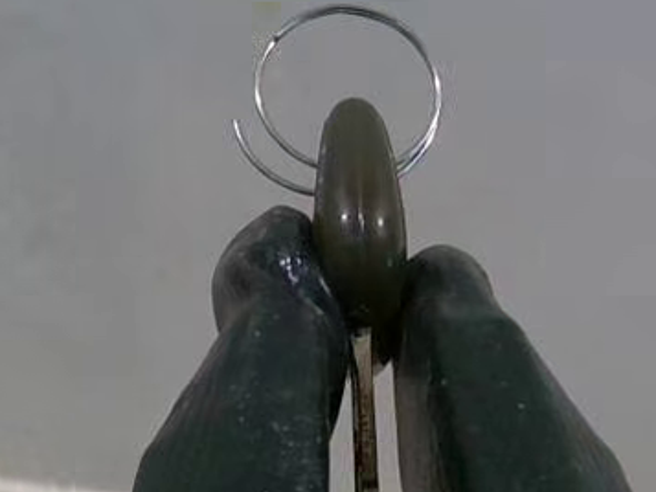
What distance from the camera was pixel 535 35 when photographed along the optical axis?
0.451 meters

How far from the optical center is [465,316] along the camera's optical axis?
0.078 metres

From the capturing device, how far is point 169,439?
63 millimetres

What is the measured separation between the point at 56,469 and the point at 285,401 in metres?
0.796

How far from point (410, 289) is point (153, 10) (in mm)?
409

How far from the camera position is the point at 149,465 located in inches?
2.43

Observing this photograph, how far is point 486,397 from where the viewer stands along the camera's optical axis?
0.066 meters

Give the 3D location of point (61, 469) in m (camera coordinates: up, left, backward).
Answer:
(-0.236, 0.281, -0.773)

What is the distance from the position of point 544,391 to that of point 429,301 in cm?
2.0

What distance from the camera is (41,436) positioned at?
2.441 ft

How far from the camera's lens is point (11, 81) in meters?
0.494

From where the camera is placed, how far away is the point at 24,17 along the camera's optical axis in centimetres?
46.5

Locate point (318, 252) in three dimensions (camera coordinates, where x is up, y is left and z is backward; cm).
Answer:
(-0.1, 0.1, -9.2)

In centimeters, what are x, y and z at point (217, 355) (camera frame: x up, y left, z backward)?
(-1.1, 1.1, -7.2)

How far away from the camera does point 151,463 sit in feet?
0.203

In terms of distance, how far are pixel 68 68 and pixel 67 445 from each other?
0.428 meters
